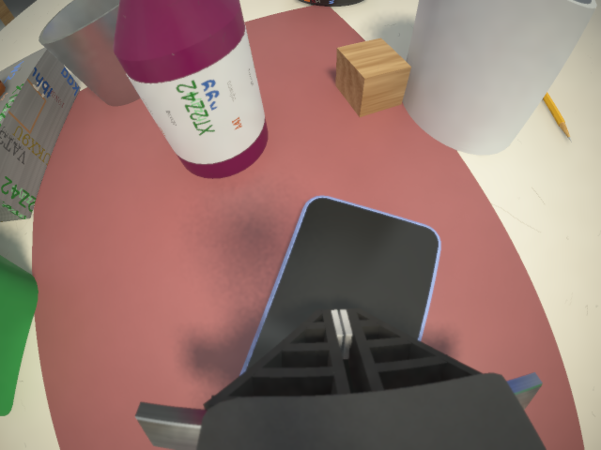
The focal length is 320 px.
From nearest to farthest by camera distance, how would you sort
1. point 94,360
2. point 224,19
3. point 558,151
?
point 224,19
point 94,360
point 558,151

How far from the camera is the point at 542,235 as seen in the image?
0.144 metres

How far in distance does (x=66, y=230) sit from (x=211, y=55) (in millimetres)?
145

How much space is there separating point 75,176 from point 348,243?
0.602 ft

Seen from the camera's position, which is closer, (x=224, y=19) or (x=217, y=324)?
(x=224, y=19)

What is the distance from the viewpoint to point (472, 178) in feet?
0.525

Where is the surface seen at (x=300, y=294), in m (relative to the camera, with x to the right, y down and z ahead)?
(0.000, 0.030, 0.132)

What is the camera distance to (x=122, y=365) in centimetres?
12.8

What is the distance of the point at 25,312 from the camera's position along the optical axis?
0.131 metres

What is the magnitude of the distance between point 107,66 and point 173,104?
0.101 meters

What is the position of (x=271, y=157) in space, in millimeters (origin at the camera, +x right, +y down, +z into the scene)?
(-16, -38, 170)

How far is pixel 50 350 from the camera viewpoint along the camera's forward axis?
0.427 ft

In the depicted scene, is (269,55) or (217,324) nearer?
(217,324)

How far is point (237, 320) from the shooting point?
0.137 metres

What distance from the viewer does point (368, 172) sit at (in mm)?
164

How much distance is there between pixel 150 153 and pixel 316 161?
10.3 centimetres

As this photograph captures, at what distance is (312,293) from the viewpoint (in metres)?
0.132
